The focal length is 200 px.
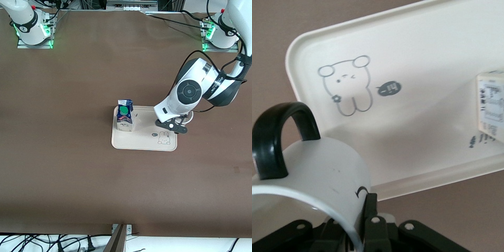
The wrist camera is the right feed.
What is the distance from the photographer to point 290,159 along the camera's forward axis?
0.132 m

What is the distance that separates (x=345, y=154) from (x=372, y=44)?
0.439ft

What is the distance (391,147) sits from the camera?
0.867 ft

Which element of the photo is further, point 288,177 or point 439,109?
point 439,109

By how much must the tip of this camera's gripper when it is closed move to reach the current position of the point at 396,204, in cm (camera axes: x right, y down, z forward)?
(3.7, 4.8, 12.7)

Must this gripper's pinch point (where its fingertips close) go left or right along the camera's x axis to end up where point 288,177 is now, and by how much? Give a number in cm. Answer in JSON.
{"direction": "left", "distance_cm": 4.0}

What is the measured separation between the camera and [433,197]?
0.956ft

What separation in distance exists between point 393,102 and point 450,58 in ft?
0.273

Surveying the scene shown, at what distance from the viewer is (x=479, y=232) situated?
0.315m

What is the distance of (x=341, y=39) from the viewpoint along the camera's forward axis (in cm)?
22.3

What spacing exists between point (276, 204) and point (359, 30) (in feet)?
0.621

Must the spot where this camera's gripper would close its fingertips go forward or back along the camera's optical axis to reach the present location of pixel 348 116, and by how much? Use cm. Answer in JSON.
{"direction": "forward", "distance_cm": 8.5}

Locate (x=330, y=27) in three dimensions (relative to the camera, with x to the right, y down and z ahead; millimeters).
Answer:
(-50, -105, 216)

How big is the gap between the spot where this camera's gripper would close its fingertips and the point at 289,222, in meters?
0.068

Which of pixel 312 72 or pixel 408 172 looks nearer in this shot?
pixel 312 72

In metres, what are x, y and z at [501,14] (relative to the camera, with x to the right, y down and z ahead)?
(0.136, -0.123, 0.225)

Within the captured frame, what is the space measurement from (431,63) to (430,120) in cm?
6.9

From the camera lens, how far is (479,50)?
235 mm

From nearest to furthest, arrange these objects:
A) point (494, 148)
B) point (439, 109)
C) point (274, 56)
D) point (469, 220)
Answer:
point (274, 56)
point (439, 109)
point (494, 148)
point (469, 220)

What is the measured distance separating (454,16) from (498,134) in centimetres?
13.9

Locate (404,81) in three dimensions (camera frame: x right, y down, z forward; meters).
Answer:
(0.030, -0.053, 0.240)

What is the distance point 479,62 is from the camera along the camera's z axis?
23.9cm

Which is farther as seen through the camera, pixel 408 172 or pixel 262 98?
pixel 408 172

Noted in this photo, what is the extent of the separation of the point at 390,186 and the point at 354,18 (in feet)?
0.693

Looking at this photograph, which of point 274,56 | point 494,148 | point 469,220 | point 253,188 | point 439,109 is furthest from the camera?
point 469,220

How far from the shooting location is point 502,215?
308mm

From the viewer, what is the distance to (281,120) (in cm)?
11.5
